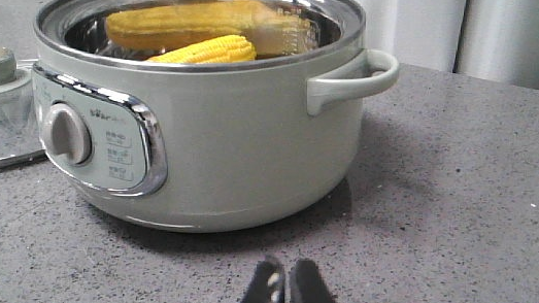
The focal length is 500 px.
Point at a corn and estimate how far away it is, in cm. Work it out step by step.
Position in the image: (276, 33)
Edge pixels: (106, 20), (312, 30)
Size in the image = √((312 − 106)² + (30 − 20)²) = 206 px
Real size ≈ 17.3 cm
Depth = focal length × real size ÷ size in the image = 500 × 17.3 ÷ 206 = 42.0 cm
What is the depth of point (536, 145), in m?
0.483
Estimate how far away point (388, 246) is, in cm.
35.5
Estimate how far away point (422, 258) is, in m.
0.346
